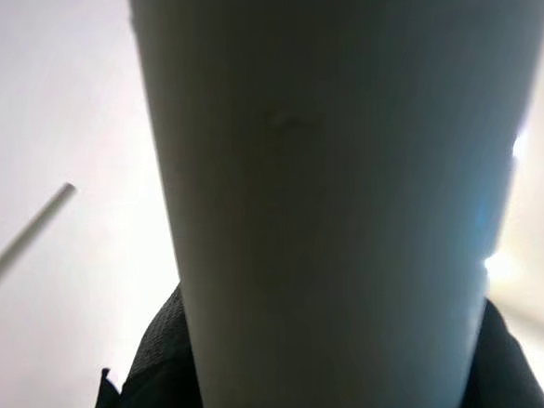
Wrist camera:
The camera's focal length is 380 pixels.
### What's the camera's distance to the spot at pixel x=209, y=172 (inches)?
2.1

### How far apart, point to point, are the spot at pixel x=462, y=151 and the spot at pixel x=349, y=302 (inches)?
1.1

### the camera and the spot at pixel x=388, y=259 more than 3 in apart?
no

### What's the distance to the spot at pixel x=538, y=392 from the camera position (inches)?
2.4

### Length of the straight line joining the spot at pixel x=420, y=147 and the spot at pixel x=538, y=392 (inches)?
1.8

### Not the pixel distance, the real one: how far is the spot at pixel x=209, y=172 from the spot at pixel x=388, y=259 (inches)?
1.1

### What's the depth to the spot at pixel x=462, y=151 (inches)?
2.1

